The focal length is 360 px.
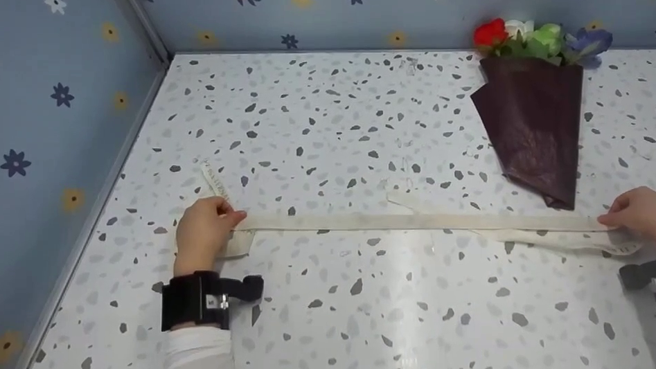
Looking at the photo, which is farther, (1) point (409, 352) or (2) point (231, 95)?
(2) point (231, 95)

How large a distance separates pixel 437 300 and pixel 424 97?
15.18 inches

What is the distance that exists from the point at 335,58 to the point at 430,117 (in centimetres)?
25.1

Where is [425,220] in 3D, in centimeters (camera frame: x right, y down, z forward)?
(14.9, 5.5, 54.5)

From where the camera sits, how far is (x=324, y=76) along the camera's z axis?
742 millimetres

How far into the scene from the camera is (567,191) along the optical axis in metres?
0.528

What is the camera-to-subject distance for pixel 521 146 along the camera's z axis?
573 mm

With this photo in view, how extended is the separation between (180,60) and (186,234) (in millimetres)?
463

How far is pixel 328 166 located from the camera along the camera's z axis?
0.620 metres

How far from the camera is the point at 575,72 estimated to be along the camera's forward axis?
2.098 ft

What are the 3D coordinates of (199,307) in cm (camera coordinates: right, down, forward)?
(-14.4, 14.0, 44.9)

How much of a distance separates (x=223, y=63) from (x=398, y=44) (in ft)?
1.235

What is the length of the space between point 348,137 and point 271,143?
0.444ft

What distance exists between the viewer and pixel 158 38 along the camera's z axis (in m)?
0.831

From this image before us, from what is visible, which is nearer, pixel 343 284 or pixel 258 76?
pixel 343 284

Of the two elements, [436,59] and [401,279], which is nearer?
[401,279]

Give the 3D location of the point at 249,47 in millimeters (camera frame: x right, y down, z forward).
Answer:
(-171, -306, 834)

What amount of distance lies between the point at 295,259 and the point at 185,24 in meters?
0.582

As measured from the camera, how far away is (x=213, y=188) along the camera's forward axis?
2.036 ft

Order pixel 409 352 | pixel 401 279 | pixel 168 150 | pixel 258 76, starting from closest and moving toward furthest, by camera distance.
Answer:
1. pixel 409 352
2. pixel 401 279
3. pixel 168 150
4. pixel 258 76

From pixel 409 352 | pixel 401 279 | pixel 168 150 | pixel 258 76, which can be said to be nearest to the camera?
pixel 409 352

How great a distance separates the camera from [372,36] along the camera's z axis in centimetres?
77.8

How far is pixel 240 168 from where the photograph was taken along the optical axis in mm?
639
